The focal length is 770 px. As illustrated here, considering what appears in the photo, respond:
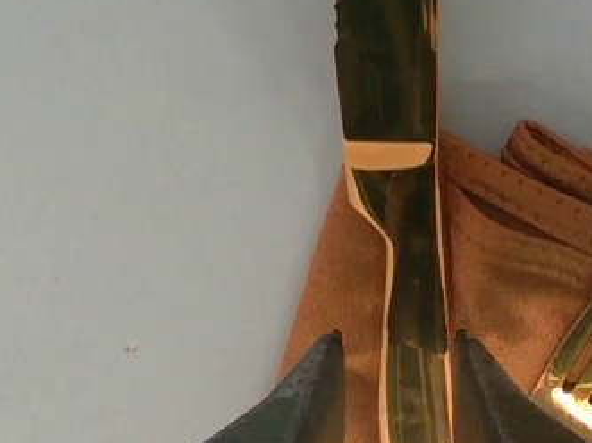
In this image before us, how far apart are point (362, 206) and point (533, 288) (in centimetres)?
3.7

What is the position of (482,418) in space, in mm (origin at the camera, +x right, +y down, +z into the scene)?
(25, 26, 99)

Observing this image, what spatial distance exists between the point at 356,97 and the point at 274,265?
0.170 ft

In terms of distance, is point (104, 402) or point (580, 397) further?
point (104, 402)

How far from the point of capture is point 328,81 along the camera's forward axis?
0.160m

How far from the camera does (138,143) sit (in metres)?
0.179

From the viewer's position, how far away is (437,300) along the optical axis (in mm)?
148

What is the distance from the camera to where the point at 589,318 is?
0.140 m

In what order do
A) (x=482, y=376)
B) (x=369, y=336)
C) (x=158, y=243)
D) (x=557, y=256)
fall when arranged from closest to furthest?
(x=482, y=376)
(x=557, y=256)
(x=369, y=336)
(x=158, y=243)

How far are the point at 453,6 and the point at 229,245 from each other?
0.072 m

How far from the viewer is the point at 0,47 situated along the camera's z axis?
0.601ft

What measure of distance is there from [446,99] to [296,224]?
0.043 m

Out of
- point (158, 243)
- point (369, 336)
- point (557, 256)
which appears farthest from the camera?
point (158, 243)

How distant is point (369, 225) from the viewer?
156 millimetres

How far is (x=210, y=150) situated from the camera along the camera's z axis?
0.570 ft

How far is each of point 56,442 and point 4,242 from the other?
56 mm

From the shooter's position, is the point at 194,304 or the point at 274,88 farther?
the point at 194,304

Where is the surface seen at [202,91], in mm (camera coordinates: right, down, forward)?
(-19, -27, 170)

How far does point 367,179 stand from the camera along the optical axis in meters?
0.143

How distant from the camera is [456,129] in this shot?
0.504 feet

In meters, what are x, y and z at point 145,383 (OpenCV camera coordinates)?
(-0.037, 0.041, 0.198)

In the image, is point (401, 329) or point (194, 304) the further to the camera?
point (194, 304)

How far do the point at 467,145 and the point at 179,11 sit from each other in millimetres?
66
